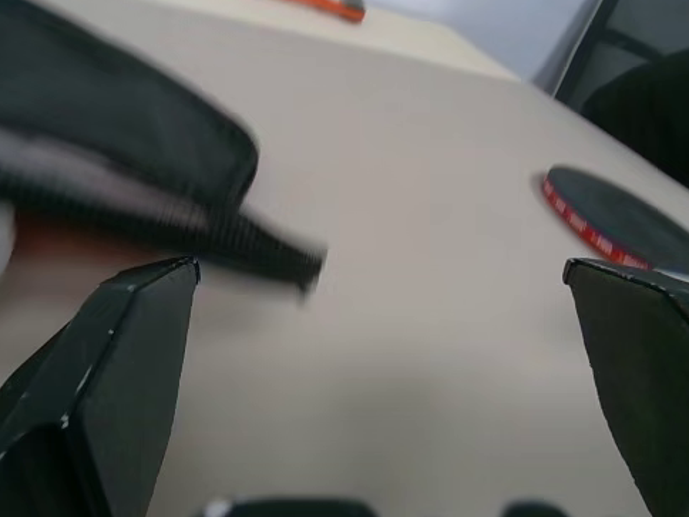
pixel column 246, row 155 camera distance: 25 cm
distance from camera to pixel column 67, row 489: 6 cm
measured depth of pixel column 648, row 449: 8 cm
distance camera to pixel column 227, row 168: 23 cm
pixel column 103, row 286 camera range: 8 cm
